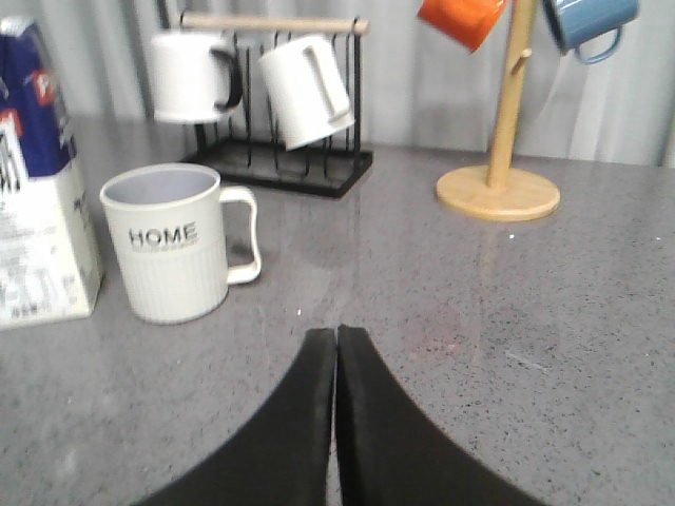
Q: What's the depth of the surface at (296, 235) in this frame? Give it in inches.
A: The surface at (296, 235) lies at roughly 20.5 in from the camera.
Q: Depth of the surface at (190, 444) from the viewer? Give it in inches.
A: In this image, the depth of the surface at (190, 444) is roughly 11.7 in.
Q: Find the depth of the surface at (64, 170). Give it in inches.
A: Along the camera's viewing axis, the surface at (64, 170) is 14.5 in out.
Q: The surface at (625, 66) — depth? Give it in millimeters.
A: The surface at (625, 66) lies at roughly 636 mm from the camera.
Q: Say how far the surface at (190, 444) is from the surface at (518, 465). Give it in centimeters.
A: The direct distance between the surface at (190, 444) and the surface at (518, 465) works out to 18.0 cm.
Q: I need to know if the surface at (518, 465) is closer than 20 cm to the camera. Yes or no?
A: No
